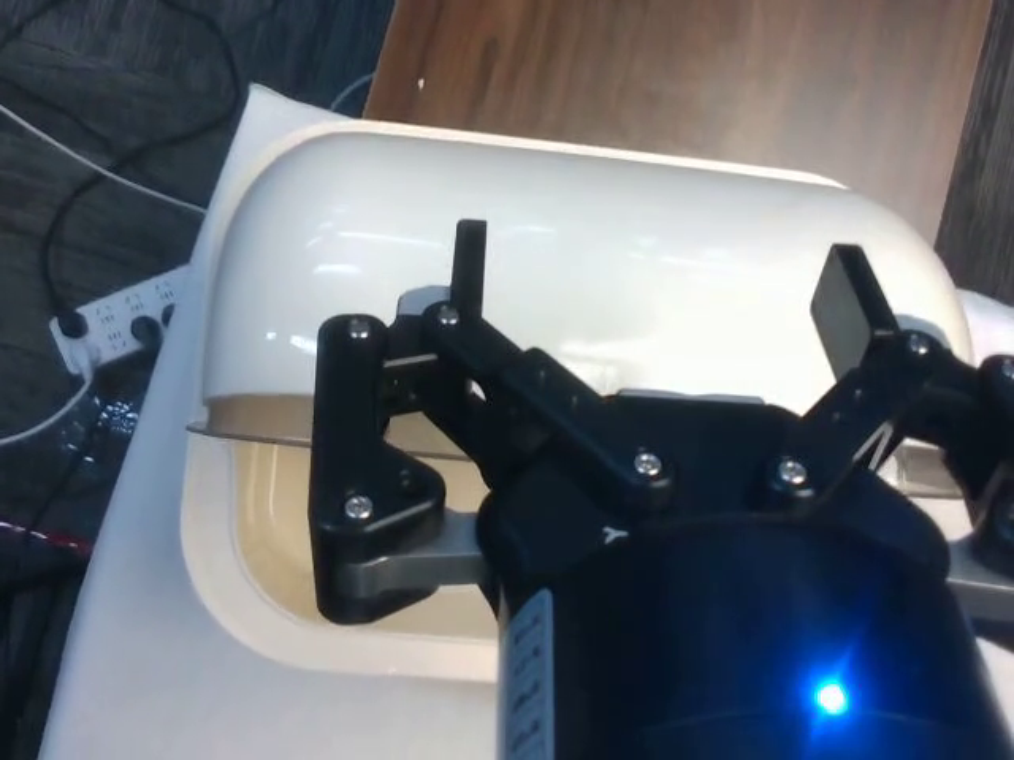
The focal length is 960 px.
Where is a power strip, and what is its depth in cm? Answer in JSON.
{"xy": [106, 341], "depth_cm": 135.4}
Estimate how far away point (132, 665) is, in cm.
57.3
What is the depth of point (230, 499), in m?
0.45
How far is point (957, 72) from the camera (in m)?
0.67
